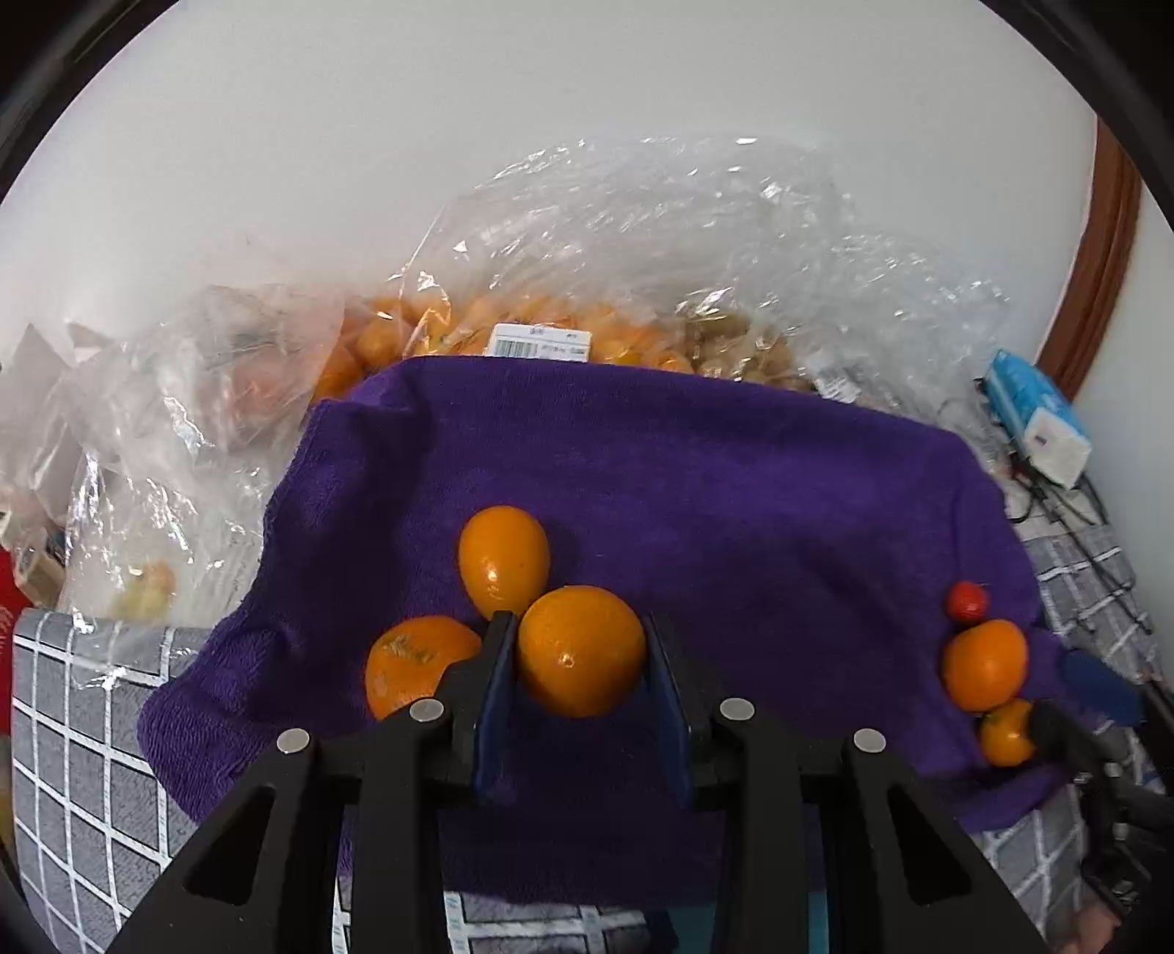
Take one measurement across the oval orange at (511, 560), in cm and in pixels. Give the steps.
True size ≈ 3.1 cm
Edges: (458, 568), (550, 555)
Size in the image = sqrt((550 - 458)^2 + (568 - 555)^2) = 93 px
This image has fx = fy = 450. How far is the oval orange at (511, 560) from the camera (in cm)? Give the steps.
Depth = focal length * true size / size in the image = 450 * 3.1 / 93 = 15.0 cm
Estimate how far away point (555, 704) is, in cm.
10.3
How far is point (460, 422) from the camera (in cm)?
20.7
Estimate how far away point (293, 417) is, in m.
0.177
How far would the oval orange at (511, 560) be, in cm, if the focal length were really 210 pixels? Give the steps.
Depth = focal length * true size / size in the image = 210 * 3.1 / 93 = 7.0 cm
